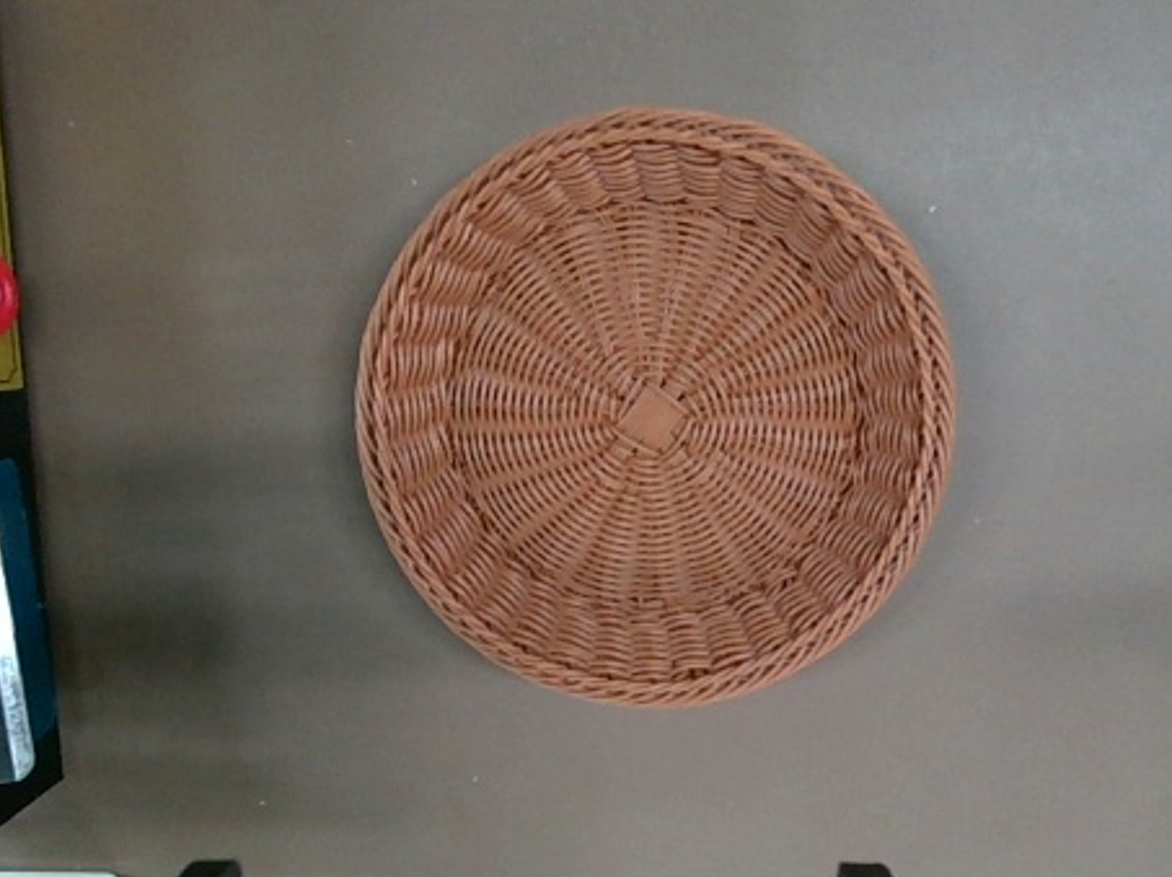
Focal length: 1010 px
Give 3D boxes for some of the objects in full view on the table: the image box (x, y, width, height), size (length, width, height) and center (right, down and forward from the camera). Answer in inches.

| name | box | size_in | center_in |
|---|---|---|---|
| round wicker basket | [357, 109, 598, 597] | [11.1, 11.1, 2.2] | [1.3, -0.4, 20.5] |

